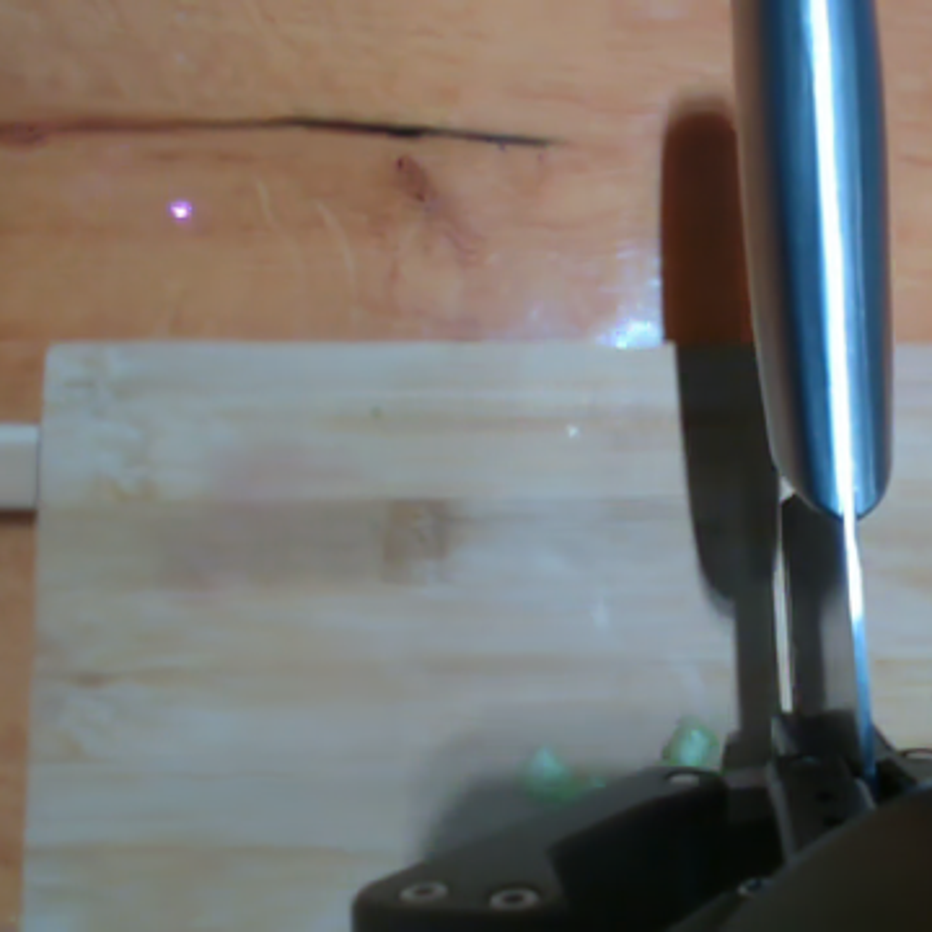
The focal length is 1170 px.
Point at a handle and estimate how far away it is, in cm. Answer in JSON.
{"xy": [803, 42], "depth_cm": 16.4}
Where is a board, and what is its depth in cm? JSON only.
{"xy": [407, 552], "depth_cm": 26.2}
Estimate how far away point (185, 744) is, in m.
0.26
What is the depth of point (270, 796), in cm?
25.5
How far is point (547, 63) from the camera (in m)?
0.29
